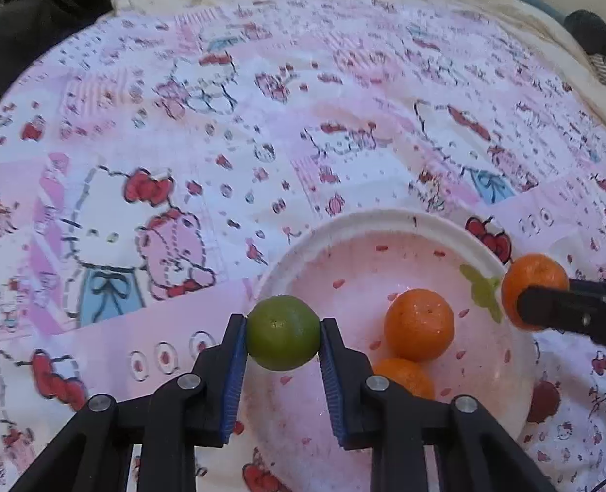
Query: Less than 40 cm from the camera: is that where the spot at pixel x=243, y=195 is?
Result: Yep
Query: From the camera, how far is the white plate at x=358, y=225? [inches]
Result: About 7.7 in.
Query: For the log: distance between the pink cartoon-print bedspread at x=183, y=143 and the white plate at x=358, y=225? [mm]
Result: That's roughly 158 mm.
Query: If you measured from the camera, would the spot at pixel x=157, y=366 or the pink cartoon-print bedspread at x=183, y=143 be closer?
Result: Pretty sure it's the spot at pixel x=157, y=366.
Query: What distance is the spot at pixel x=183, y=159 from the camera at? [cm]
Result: Roughly 21.7 cm.
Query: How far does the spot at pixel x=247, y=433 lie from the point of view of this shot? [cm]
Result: I'd estimate 13.8 cm.
